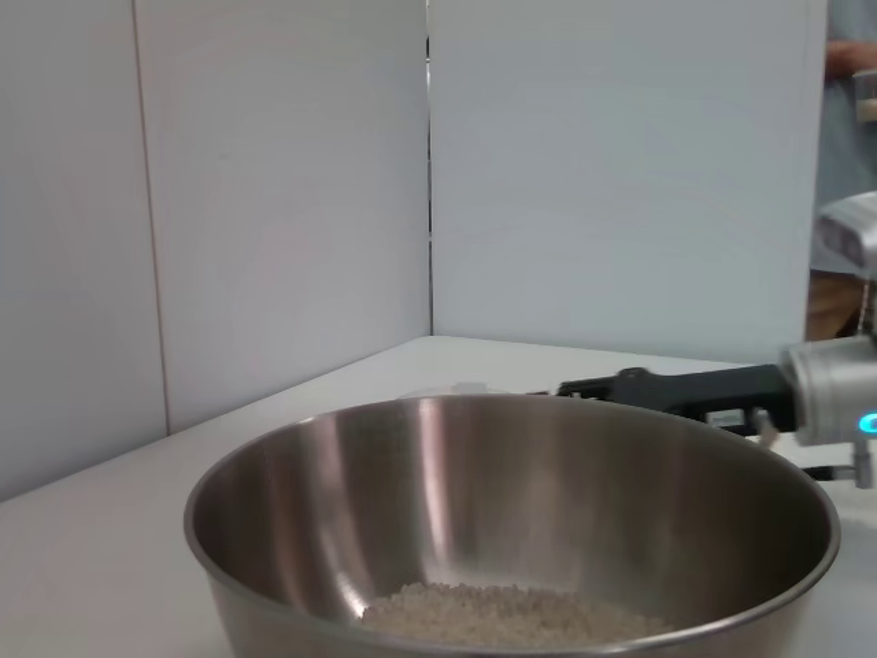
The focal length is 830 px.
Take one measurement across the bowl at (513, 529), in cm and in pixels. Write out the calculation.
Actual size ≈ 20.9 cm
Edge pixels: (184, 526), (839, 526)
Apparent size = 839 − 184 = 655 px
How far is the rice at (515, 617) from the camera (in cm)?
36.1
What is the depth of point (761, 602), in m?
0.31
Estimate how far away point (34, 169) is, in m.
0.52
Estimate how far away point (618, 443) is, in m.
0.39
